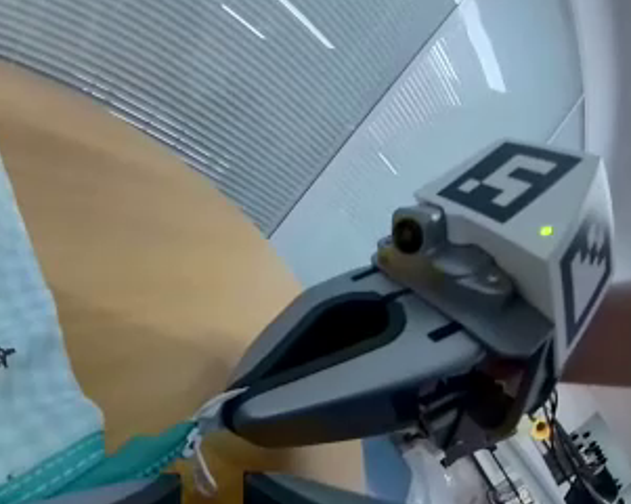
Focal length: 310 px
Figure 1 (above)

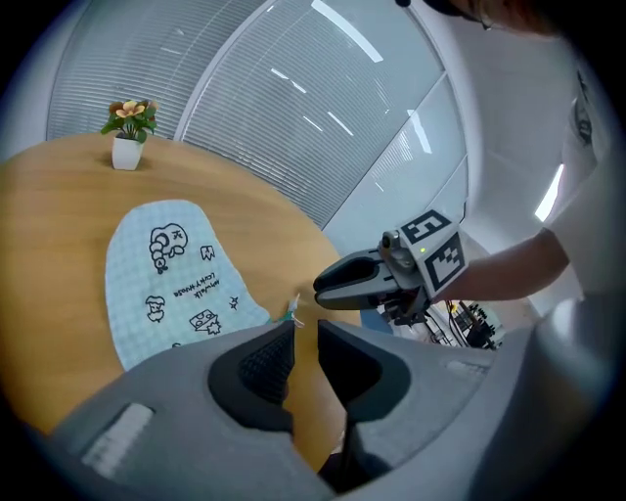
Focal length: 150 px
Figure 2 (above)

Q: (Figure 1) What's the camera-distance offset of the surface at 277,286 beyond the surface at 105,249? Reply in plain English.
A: The surface at 277,286 is 0.209 m farther back.
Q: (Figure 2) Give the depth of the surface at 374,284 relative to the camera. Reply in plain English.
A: Roughly 0.169 m.
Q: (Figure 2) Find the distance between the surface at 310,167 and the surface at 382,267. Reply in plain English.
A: It's about 0.827 m.
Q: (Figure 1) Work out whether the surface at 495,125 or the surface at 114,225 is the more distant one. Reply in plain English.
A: The surface at 495,125 is further.
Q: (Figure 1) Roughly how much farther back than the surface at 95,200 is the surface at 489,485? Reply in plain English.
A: 2.586 m, approximately.
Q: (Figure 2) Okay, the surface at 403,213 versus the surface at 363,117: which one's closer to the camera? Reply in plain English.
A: Pretty sure it's the surface at 363,117.
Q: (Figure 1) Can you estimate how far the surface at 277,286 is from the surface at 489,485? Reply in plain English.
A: Estimated: 3.961 m.
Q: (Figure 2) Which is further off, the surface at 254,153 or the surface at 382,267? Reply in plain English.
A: The surface at 254,153 is deeper.
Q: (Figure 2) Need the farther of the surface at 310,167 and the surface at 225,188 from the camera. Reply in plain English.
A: The surface at 310,167 is further.
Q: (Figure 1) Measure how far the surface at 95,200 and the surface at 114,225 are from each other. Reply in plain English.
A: It's about 0.039 m.
